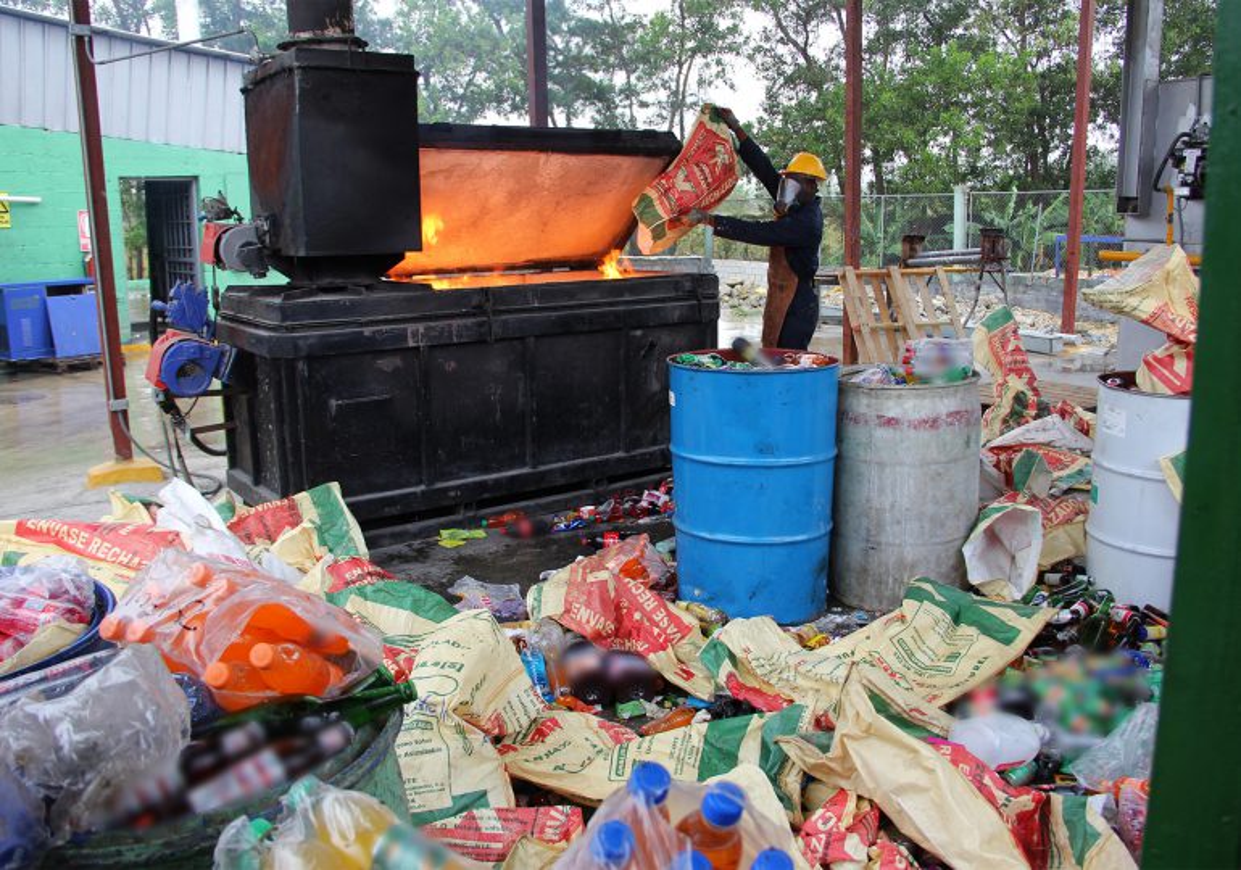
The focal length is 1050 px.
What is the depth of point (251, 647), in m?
1.927
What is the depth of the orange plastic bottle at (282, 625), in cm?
200.6
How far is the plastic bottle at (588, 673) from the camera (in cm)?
391.2
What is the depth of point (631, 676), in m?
3.889
